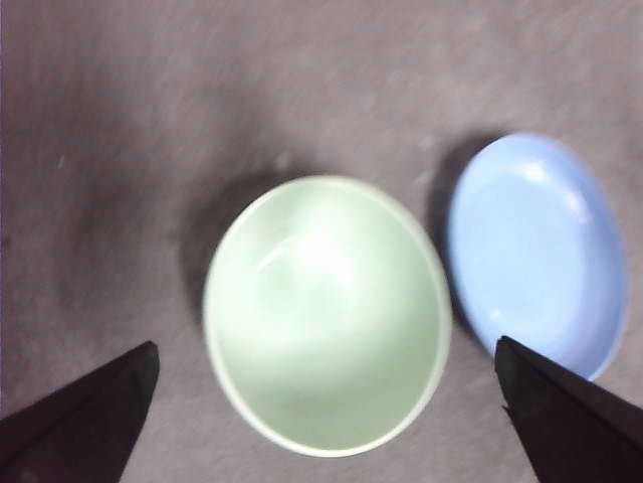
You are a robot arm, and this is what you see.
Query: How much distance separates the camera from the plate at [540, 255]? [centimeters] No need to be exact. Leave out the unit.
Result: 38
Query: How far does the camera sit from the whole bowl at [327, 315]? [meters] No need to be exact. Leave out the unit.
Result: 0.28
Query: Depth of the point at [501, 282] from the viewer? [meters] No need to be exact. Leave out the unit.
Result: 0.36
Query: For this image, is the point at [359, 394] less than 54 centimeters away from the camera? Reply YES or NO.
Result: YES
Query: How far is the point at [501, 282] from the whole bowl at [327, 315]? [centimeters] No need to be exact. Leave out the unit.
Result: 16
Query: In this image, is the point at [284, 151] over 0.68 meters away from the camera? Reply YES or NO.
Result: NO
